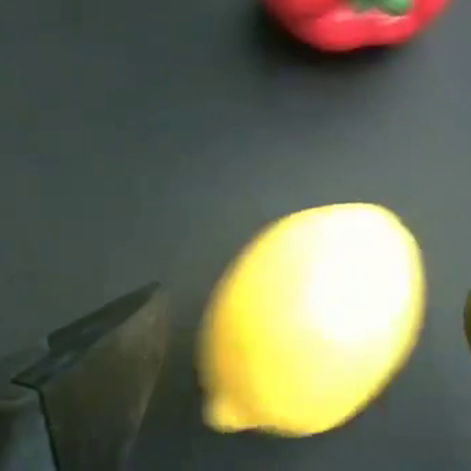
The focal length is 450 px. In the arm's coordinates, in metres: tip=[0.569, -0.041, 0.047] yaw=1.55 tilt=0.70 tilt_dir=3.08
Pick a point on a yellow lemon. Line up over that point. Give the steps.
Yellow lemon: at (312, 319)
Where the gripper would land: (325, 302)
Error right in the picture ≈ -0.003 m
Error up in the picture ≈ -0.005 m
Picture right, in the arm's axes = (cos(yaw), sin(yaw)) = (cos(1.55), sin(1.55)) = (0.021, 1.000)
Picture up, in the arm's axes = (-sin(yaw), cos(yaw)) = (-1.000, 0.021)
Move = error right × picture right + error up × picture up = -0.003 × (0.021, 1.000) + (-0.005) × (-1.000, 0.021) = (0.005, -0.003) m
Target = tip + move = (0.569, -0.041) + (0.005, -0.003) = (0.574, -0.044) m
Length of the move = √(0.005² + (-0.003)²) = 0.006 m
Lined up before moving (within 0.02 m)? 0.006 < 0.02, so yes
